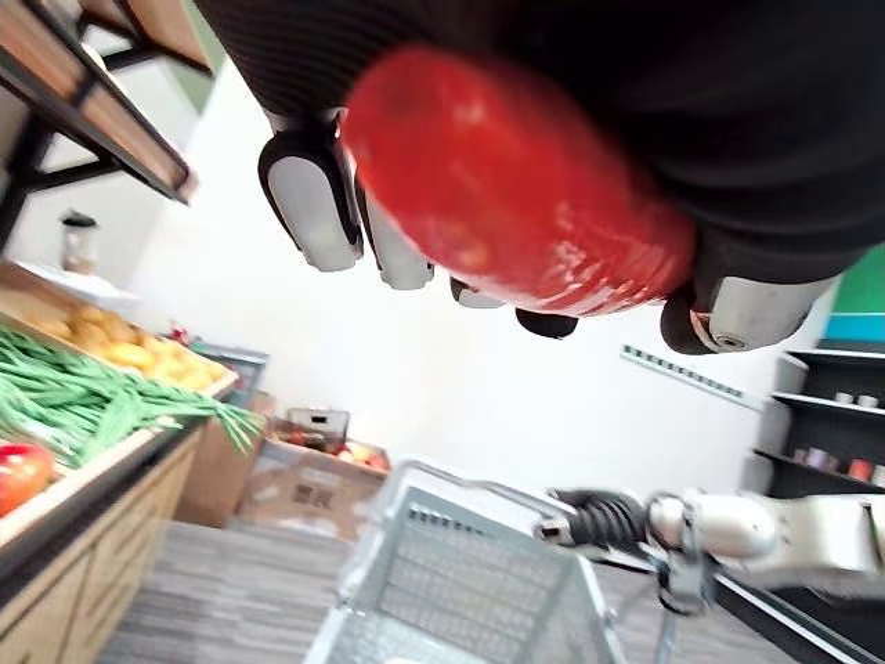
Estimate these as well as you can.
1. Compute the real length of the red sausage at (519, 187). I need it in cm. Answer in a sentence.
From one end to the other, the red sausage at (519, 187) is roughly 5.8 cm.
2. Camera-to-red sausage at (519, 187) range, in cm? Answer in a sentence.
From where the picture was taken, the red sausage at (519, 187) is about 5.5 cm away.
